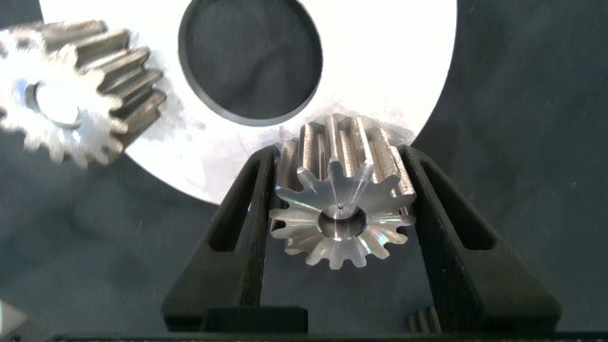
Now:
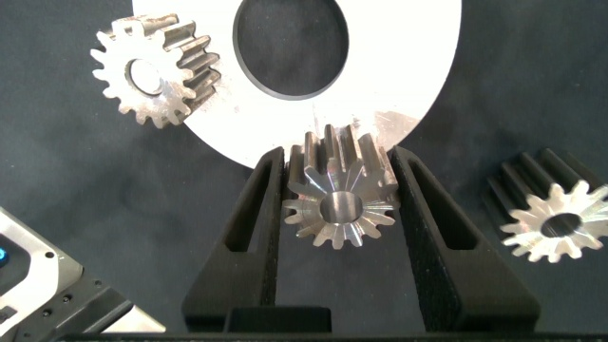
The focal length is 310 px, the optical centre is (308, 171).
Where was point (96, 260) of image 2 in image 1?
[43, 308]
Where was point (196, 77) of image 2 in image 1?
[130, 102]
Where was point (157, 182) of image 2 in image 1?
[106, 221]
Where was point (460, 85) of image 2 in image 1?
[458, 103]
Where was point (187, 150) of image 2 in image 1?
[138, 184]
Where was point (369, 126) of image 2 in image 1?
hidden
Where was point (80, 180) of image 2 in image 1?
[12, 220]
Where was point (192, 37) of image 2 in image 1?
[124, 50]
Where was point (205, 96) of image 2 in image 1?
[145, 124]
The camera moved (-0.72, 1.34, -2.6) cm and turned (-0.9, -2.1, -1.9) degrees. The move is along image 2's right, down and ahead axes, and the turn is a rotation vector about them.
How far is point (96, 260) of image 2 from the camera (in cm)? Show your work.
Match in image 1: (43, 308)
Lens distortion: small
Without the rotation = (43, 308) rotated by (0.9, 2.1, 1.9) degrees = (60, 290)
Parallax in x = 60 − 96 = -36 px
Pixels from centre = 60 − 308 = -248 px
Depth = (focal length × move right − pixels from centre × move ahead) ÷ parallax = (310 × (-0.72) − (-248) × (-2.6)) ÷ (-36) = (-223.2 − 644.8) ÷ (-36) = -868 ÷ (-36) = 24.1 cm
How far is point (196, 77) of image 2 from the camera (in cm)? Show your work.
Match in image 1: (130, 102)
Lens distortion: small
Without the rotation = (130, 102) rotated by (0.9, 2.1, 1.9) degrees = (147, 93)
Parallax in x = 147 − 196 = -49 px
Pixels from centre = 147 − 308 = -161 px
Depth = (focal length × move right − pixels from centre × move ahead) ÷ parallax = (310 × (-0.72) − (-161) × (-2.6)) ÷ (-49) = (-223.2 − 418.6) ÷ (-49) = -641.8 ÷ (-49) = 13.1 cm
